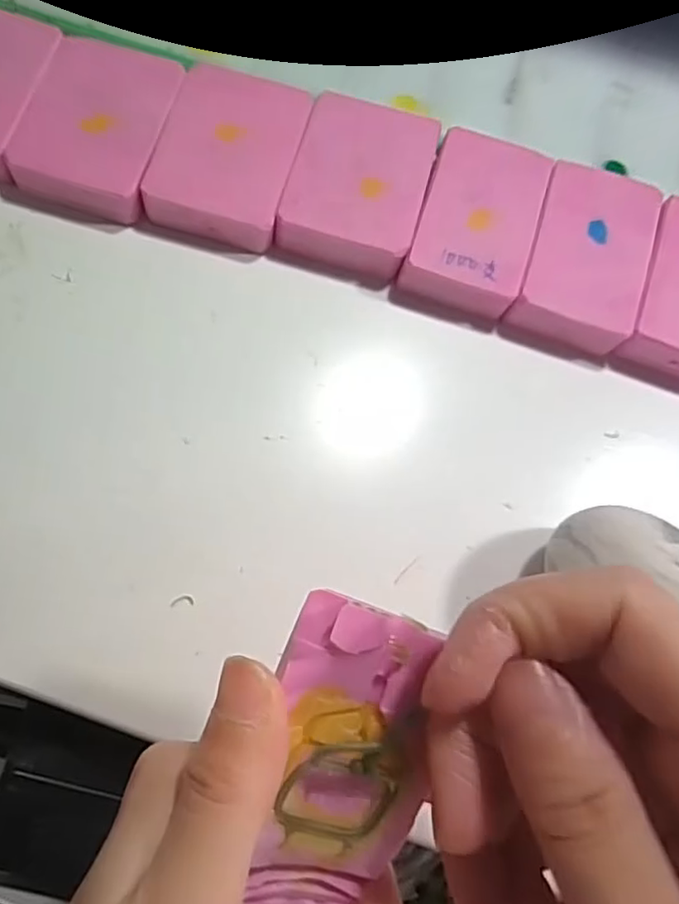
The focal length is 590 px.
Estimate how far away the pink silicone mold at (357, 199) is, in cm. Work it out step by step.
Edges: (382, 105), (335, 270)
True span: about 7.1 cm
Span in pixels = sqrt((382 - 335)^2 + (270 - 105)^2) = 172 px
Distance = focal length * true span / span in pixels = 590 * 7.1 / 172 = 24.4 cm
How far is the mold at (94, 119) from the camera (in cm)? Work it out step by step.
Edges: (115, 45), (64, 207)
True span: about 7.1 cm
Span in pixels = sqrt((115 - 64)^2 + (207 - 45)^2) = 170 px
Distance = focal length * true span / span in pixels = 590 * 7.1 / 170 = 24.6 cm
